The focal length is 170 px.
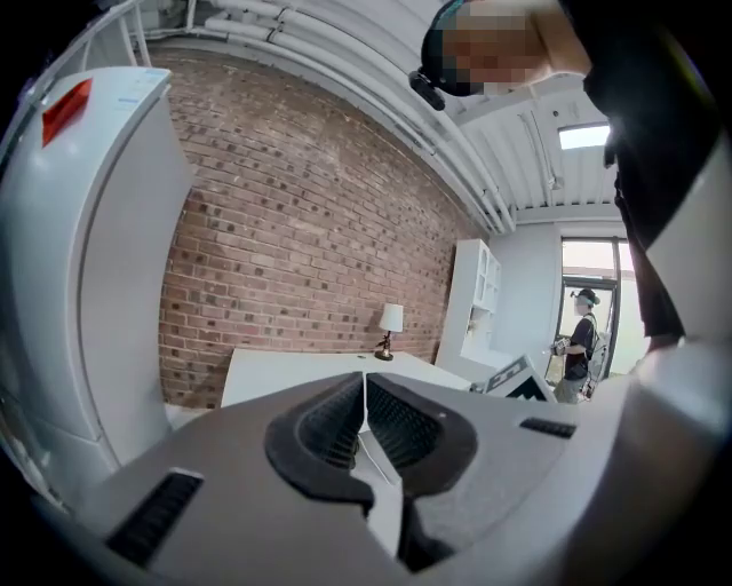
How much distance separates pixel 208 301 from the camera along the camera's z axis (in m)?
0.691

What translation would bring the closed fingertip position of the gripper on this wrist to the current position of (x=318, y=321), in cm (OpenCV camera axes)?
(-29.9, 12.3, 92.8)

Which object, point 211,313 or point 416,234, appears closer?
point 211,313

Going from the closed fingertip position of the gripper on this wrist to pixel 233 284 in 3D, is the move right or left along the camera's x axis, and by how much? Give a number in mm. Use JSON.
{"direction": "left", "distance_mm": 683}

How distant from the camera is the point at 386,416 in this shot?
8.6cm

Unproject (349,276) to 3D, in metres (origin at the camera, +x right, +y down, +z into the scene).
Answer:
(-0.109, -0.108, 1.141)

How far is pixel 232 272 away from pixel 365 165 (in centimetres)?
118.4

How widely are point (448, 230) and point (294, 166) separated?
1.691 m

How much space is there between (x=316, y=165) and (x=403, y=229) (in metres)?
0.838

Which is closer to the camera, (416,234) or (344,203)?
(344,203)

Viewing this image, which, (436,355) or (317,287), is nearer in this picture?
(317,287)

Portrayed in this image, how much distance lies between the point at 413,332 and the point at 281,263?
1243mm

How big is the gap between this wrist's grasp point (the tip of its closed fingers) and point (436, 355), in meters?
2.007

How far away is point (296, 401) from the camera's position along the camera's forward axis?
0.070m

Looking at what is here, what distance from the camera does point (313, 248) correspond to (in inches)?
39.14

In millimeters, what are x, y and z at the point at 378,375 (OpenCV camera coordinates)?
(8, 52, 100)

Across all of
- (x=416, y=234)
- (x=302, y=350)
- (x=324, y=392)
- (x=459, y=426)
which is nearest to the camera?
(x=459, y=426)

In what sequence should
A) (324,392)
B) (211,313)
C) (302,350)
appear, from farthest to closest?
1. (302,350)
2. (211,313)
3. (324,392)

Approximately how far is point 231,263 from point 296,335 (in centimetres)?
53.5

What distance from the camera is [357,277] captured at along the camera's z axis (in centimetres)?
117.7

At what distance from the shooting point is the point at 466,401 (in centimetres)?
6.5

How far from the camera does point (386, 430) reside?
8.5cm

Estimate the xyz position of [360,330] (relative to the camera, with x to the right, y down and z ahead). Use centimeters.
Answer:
(-3.5, 27.0, 121.8)

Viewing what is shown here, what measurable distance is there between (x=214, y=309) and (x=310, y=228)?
2.278 feet

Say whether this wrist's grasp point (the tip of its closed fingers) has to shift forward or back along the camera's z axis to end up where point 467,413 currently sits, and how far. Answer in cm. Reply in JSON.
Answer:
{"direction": "back", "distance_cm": 5.4}

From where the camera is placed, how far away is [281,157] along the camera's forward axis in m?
0.823

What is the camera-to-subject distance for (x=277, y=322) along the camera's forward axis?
898mm
